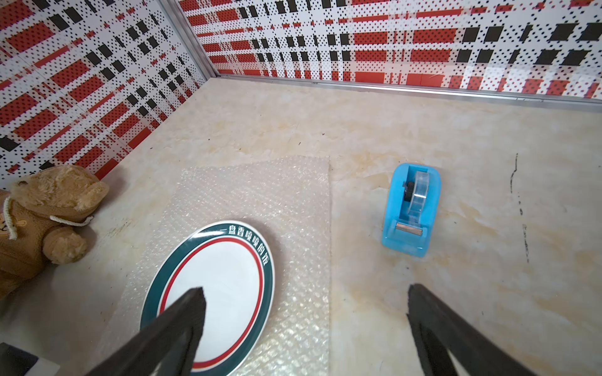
Operator: Euclidean distance, fingertips → the blue tape dispenser at (414, 192)? In mm, please. Format: JSON
Robot: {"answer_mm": 204}
Operator: Is the bubble wrap at (274, 195) less than 600 mm away from the gripper tips or not? Format: JSON
Robot: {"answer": true}
Operator: I need to line up with the plate at (222, 260). How far sideways? In mm, please. Format: JSON Use signs: + is left.
Robot: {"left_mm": 116}
Operator: Say the depth of the plate at (222, 260). In mm, please. Format: JSON
Robot: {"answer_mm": 308}
